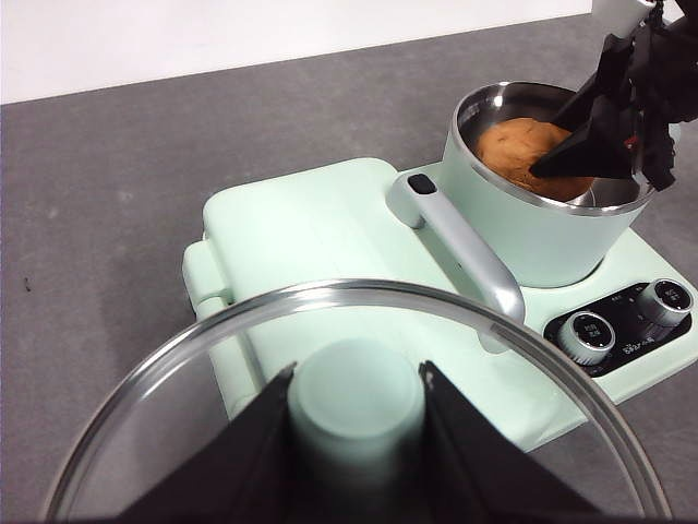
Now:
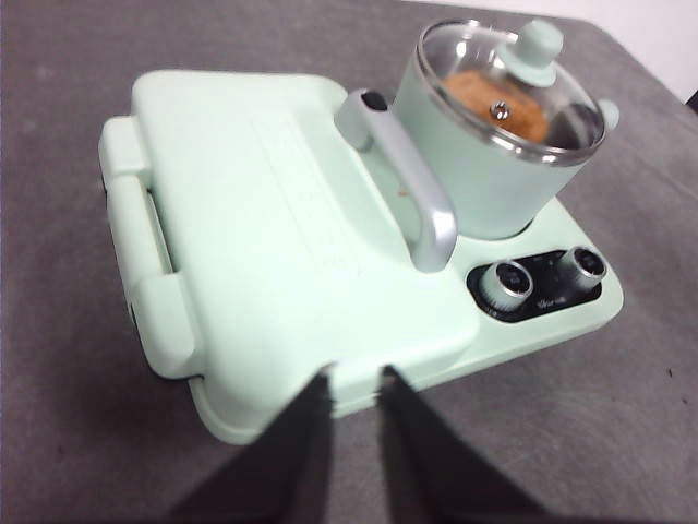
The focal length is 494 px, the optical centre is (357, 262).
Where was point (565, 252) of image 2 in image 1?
[645, 286]
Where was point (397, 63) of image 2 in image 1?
[438, 106]
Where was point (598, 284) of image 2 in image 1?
[686, 316]
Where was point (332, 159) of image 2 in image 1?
[389, 242]
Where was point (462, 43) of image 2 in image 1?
[499, 96]
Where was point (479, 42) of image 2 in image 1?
[514, 93]
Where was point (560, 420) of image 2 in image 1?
[667, 465]
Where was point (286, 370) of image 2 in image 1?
hidden
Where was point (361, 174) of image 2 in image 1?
[419, 251]
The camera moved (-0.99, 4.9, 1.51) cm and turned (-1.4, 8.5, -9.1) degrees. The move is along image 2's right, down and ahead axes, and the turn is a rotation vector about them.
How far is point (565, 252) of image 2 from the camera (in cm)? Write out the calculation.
Match in image 1: (645, 286)
Lens distortion: small
Corrected for the turn = (645, 286) rotated by (1.4, -8.5, 9.1) degrees = (548, 309)
Shift in y = 309 − 252 = 57 px
Pixels from centre = 309 − 262 = 47 px
Depth = (focal length × move down − pixels from centre × move ahead) / shift = (494 × 4.9 − 47 × 1.51) / 57 = (2420.6 − 70.97) / 57 = 2349.63 / 57 = 41.2 cm
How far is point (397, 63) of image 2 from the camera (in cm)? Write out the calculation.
Match in image 1: (438, 106)
Lens distortion: small
Corrected for the turn = (438, 106) rotated by (1.4, -8.5, 9.1) degrees = (389, 104)
Shift in y = 104 − 63 = 41 px
Pixels from centre = 104 − 262 = -158 px
Depth = (focal length × move down − pixels from centre × move ahead) / shift = (494 × 4.9 − (-158) × 1.51) / 41 = (2420.6 − (-238.58)) / 41 = 2659.18 / 41 = 64.9 cm
